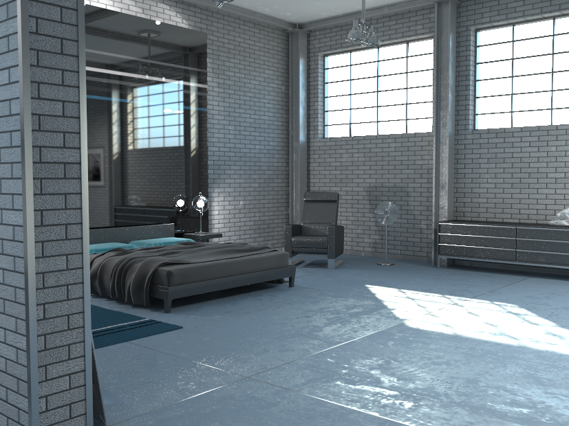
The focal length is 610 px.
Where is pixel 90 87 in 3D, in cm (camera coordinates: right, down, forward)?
(-247, -160, 777)

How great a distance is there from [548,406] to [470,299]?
3.13 meters

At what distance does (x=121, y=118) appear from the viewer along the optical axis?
813cm

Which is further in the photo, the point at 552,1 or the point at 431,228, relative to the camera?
the point at 431,228

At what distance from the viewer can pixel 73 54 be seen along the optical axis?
2.87 meters

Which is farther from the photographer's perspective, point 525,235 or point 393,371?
point 525,235

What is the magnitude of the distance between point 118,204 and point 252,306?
2926 mm

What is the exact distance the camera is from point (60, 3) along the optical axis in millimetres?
2812

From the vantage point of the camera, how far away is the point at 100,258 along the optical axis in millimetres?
6698

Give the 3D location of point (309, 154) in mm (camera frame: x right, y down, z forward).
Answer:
(456, -1054, 10940)

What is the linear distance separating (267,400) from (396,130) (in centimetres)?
714

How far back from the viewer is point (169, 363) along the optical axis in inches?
169

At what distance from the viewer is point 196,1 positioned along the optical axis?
29.2 ft

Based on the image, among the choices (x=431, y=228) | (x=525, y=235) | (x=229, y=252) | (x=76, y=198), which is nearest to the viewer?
(x=76, y=198)

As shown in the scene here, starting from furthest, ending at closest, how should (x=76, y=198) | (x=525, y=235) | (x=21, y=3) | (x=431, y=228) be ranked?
(x=431, y=228) > (x=525, y=235) > (x=76, y=198) > (x=21, y=3)

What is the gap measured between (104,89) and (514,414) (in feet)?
21.1

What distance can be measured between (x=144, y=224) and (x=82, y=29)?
5.76m

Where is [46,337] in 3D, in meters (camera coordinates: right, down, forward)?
(-1.10, 0.57, 2.82)

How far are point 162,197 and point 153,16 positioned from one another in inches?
101

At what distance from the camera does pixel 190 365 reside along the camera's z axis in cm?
423

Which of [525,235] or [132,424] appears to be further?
[525,235]

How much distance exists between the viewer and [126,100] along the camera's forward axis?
8.18m

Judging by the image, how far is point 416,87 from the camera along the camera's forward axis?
970 centimetres
